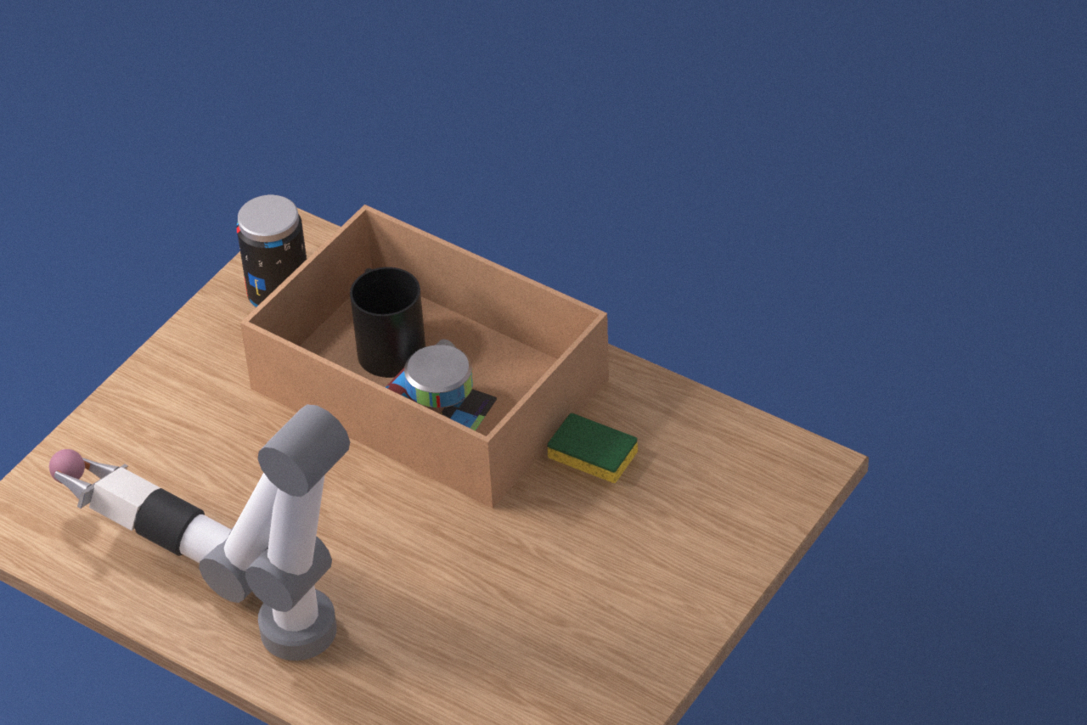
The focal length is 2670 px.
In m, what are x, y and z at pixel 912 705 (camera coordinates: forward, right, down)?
(4.003, 0.552, 0.514)

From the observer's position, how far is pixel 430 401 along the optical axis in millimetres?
3322

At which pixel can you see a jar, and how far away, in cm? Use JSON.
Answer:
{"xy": [269, 244], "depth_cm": 344.5}

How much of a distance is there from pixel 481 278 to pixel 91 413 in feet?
1.732

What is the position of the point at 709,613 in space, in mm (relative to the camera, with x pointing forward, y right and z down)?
(3155, 196, 296)

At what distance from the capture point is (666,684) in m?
3.084

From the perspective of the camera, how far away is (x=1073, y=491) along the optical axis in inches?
168.87

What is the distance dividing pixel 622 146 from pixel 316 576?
2002 millimetres

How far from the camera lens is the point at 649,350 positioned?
4544 mm

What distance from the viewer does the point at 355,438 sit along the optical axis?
336.6 cm

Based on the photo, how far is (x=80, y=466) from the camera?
3225 millimetres

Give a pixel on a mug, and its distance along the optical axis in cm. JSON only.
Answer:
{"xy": [386, 319], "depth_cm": 336.6}

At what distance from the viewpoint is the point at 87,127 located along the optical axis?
5004mm

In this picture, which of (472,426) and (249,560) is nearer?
(249,560)

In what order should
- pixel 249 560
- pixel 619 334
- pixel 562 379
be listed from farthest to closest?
pixel 619 334 → pixel 562 379 → pixel 249 560

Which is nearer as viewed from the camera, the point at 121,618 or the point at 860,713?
the point at 121,618

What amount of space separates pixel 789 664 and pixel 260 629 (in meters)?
1.185

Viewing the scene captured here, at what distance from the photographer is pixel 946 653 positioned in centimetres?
407.0

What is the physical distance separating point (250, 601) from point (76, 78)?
2.155m
